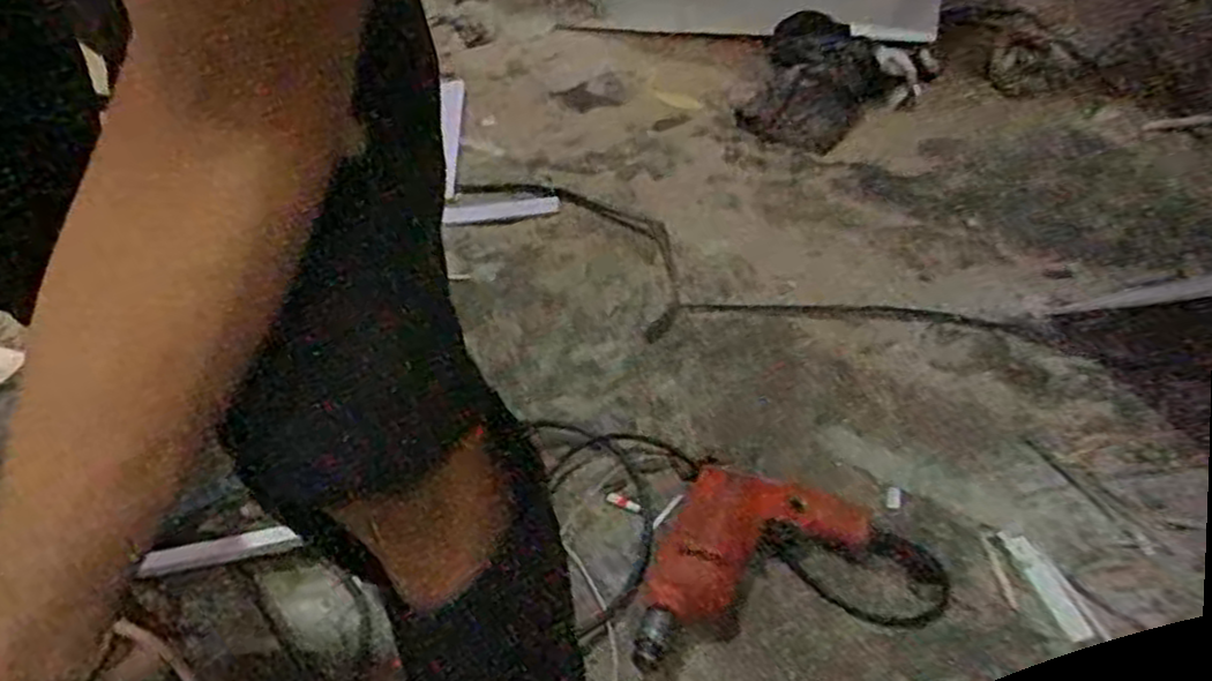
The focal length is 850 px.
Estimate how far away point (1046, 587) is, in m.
0.796
